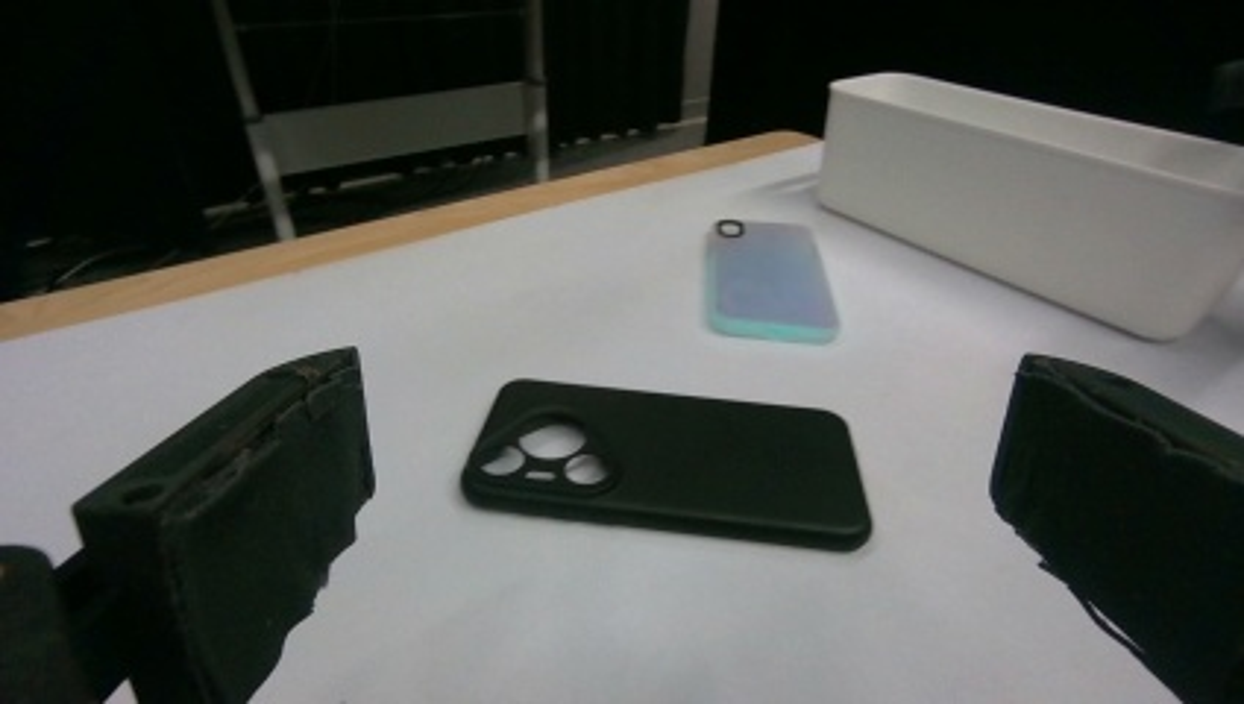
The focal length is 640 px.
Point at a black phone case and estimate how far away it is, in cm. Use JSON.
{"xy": [723, 467], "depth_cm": 26.6}
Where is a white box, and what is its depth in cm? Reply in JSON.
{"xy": [1081, 203], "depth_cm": 37.6}
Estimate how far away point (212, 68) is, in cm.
145.5
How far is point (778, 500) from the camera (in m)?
0.253
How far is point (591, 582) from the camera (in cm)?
23.1
